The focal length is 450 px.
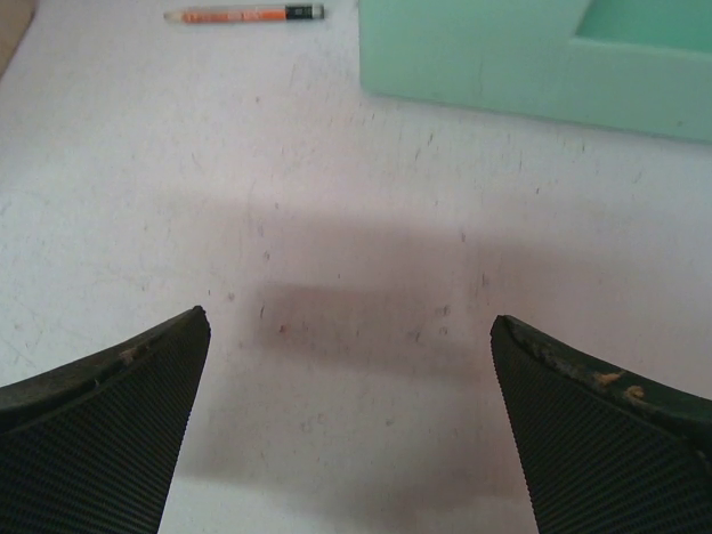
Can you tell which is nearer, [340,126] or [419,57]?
[419,57]

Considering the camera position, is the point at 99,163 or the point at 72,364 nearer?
the point at 72,364

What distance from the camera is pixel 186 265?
186 mm

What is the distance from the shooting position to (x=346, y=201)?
7.72 inches

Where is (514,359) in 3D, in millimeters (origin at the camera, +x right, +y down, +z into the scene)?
(40, 24, 114)

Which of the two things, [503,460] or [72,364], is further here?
[503,460]

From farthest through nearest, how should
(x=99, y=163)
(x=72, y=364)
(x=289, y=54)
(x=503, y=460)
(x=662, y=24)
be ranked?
(x=289, y=54)
(x=99, y=163)
(x=662, y=24)
(x=503, y=460)
(x=72, y=364)

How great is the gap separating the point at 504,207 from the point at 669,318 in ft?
0.251

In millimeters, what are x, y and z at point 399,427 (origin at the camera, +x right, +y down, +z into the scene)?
(16, 57, 160)

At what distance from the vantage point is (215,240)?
0.190 meters

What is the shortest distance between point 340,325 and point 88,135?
152 mm

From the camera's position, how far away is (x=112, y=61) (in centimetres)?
23.0

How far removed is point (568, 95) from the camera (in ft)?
0.626

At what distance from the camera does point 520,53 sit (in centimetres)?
17.7

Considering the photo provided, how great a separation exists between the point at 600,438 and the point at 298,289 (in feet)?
0.407

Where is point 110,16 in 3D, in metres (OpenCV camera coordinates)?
(-0.133, -0.135, 0.242)

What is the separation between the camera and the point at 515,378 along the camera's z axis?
0.375 feet

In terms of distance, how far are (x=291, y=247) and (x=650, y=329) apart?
145 millimetres

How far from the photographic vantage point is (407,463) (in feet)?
0.511

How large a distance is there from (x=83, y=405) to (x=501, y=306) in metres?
0.145

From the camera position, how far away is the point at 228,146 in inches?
8.20

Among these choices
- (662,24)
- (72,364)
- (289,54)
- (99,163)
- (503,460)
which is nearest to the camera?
(72,364)

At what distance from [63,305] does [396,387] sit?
13.6cm
